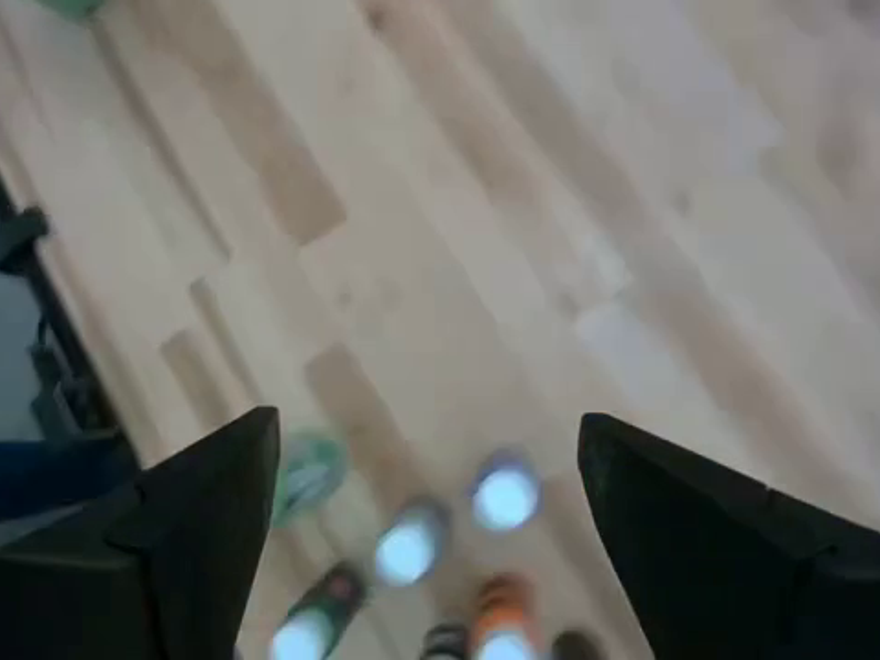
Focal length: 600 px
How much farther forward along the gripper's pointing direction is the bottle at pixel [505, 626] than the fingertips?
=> Counting only the direction the gripper points, the bottle at pixel [505, 626] is ahead of the jaw tips by 14.0 centimeters.
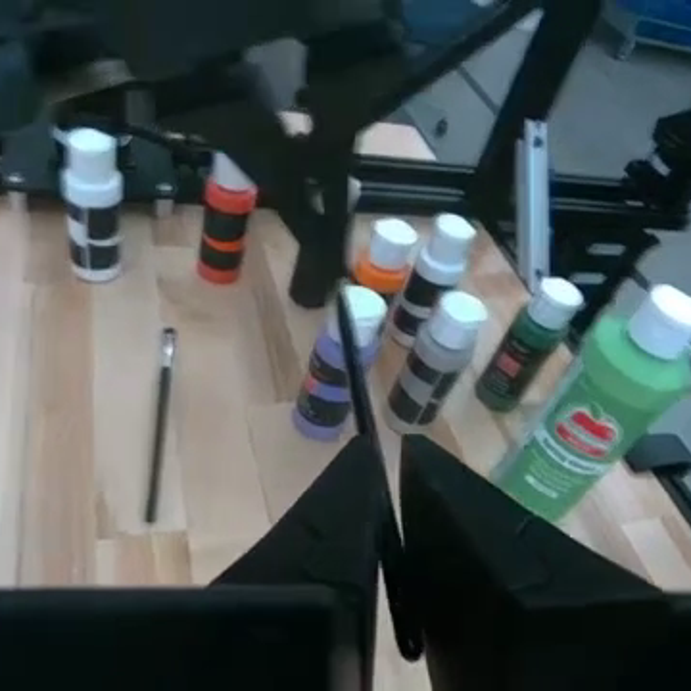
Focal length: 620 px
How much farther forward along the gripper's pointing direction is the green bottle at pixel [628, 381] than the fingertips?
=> Counting only the direction the gripper points, the green bottle at pixel [628, 381] is ahead of the jaw tips by 16.6 centimeters.
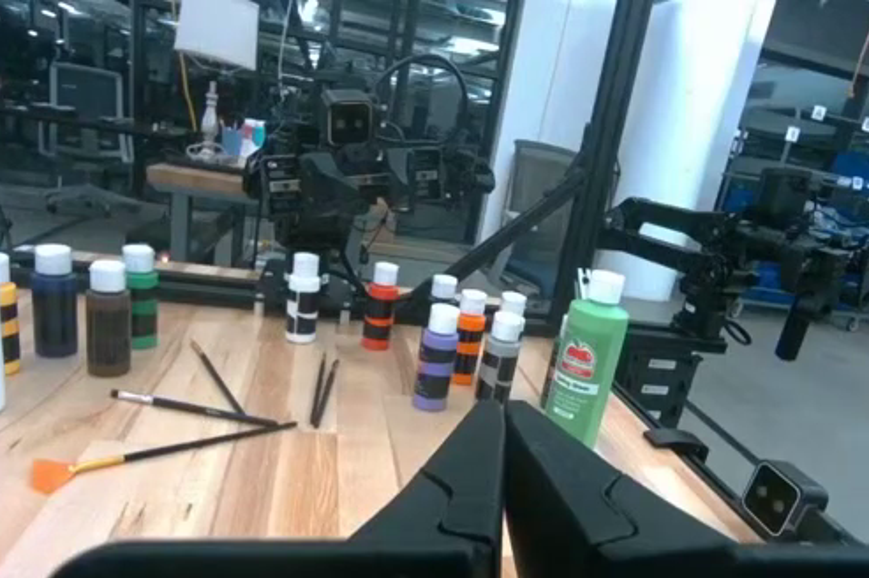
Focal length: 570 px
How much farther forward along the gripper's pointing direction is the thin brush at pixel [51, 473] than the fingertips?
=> Counting only the direction the gripper points, the thin brush at pixel [51, 473] is ahead of the jaw tips by 21.5 centimeters.
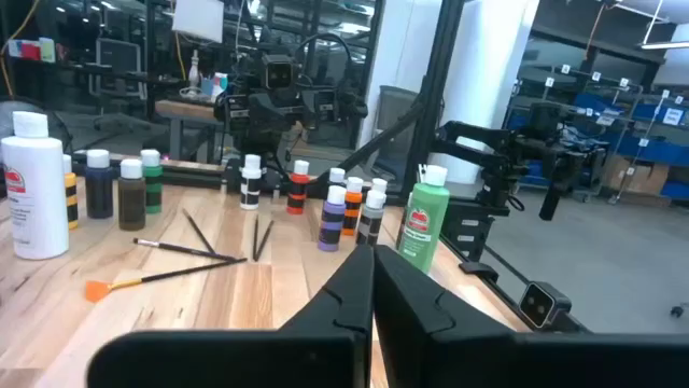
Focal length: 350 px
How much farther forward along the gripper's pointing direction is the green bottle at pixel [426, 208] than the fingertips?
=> Counting only the direction the gripper points, the green bottle at pixel [426, 208] is ahead of the jaw tips by 33.6 centimeters.
